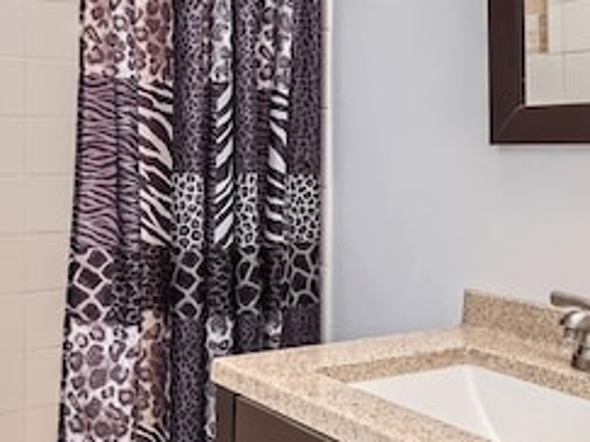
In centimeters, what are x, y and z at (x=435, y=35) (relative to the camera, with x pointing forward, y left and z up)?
(154, -25, 34)

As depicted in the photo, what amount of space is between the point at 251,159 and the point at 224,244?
6.6 inches

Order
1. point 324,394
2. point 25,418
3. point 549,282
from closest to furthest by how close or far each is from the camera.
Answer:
1. point 324,394
2. point 549,282
3. point 25,418

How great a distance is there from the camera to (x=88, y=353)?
1504mm

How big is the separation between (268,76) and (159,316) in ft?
1.62

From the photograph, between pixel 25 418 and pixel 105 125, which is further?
pixel 25 418

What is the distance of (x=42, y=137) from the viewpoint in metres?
2.43

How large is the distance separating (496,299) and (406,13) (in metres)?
0.55

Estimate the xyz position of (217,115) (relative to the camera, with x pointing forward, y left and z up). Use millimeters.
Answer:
(1568, 142, 195)

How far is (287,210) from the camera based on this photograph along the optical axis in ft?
5.58

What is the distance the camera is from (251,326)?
1672 millimetres

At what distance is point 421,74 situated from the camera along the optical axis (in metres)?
1.57

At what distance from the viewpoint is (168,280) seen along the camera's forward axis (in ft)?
5.13

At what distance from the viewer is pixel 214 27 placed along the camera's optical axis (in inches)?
61.0

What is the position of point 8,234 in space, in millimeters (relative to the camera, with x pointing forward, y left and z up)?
(2412, 796, -33)

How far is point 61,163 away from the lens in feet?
8.11

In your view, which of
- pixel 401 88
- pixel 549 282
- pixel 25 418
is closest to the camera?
pixel 549 282

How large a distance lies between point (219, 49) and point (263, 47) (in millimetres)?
122

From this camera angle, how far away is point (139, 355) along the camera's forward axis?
5.05 ft

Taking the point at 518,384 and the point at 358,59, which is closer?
the point at 518,384

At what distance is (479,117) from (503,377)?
440mm

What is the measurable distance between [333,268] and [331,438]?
0.79m

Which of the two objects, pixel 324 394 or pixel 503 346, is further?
pixel 503 346
